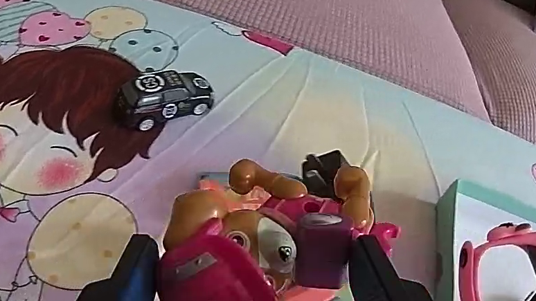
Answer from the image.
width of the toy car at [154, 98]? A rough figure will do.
About 0.03 m
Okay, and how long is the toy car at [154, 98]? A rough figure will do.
About 0.07 m
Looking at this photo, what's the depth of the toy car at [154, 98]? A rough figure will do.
About 0.28 m
